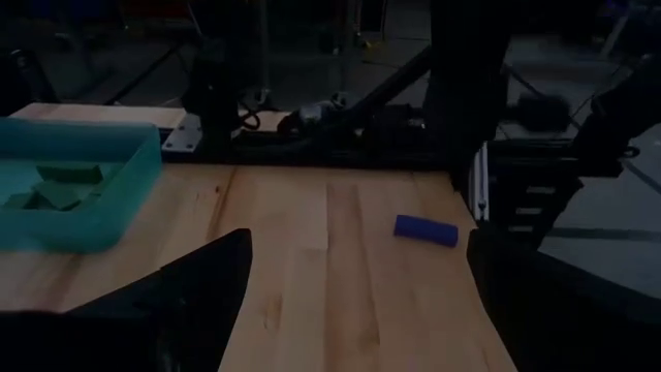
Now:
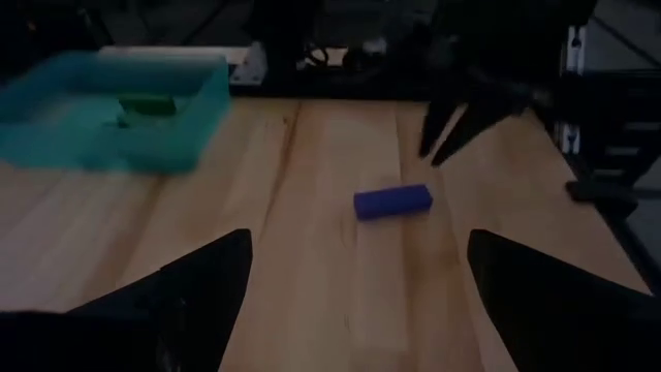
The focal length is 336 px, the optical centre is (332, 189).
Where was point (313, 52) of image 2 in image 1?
[247, 119]
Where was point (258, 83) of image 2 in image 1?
[191, 150]
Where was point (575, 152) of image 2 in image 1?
[486, 219]
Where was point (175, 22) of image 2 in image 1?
[121, 64]
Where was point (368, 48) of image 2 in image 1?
[304, 114]
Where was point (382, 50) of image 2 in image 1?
[318, 116]
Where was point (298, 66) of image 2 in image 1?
[233, 135]
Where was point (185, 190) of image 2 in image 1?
[103, 270]
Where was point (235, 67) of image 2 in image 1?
[170, 133]
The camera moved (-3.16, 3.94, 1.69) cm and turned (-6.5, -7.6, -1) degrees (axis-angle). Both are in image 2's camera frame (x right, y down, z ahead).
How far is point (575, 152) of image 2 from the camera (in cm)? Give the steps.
Match in image 1: (486, 219)
Lens distortion: small
Without the rotation = (486, 219) rotated by (6.5, 7.6, 1) degrees = (543, 185)
Disparity in y = 185 - 152 = 33 px
Pixels from centre = 185 - 189 = -4 px
Depth = (focal length * move down - pixels from centre * move ahead) / disparity = (336 * 3.94 - (-4) * 1.69) / 33 = (1323.84 - (-6.76)) / 33 = 1330.6 / 33 = 40.3 cm
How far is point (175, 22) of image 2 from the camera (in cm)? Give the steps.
Match in image 1: (121, 64)
Lens distortion: small
Without the rotation = (121, 64) rotated by (6.5, 7.6, 1) degrees = (173, 26)
Disparity in y = 26 - 22 = 4 px, too small to triangulate
Depth ~ 297.1 cm
